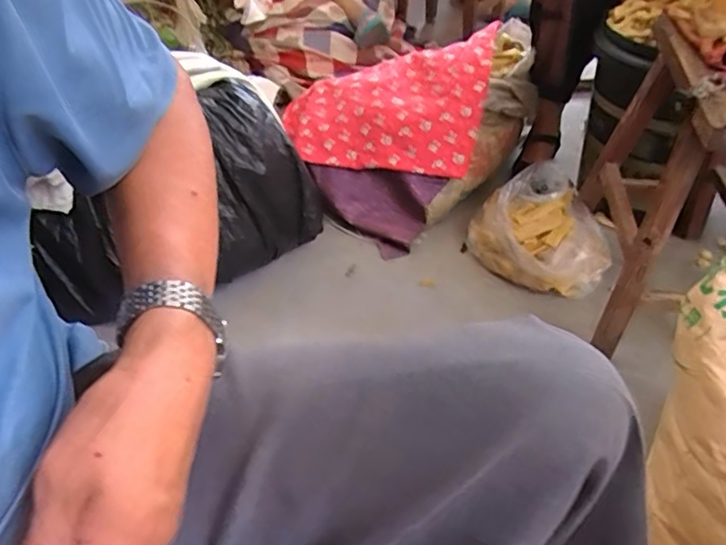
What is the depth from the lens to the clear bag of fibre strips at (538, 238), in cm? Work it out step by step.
Opposite edges: (503, 184), (586, 296)
Physical span across the line of sight ~ 26.4 cm
Span in the image = sqrt((586 - 503)**2 + (296 - 184)**2) = 139 px
Focal length ~ 580 px
Depth = focal length * physical span / span in the image = 580 * 26.4 / 139 = 110.2 cm
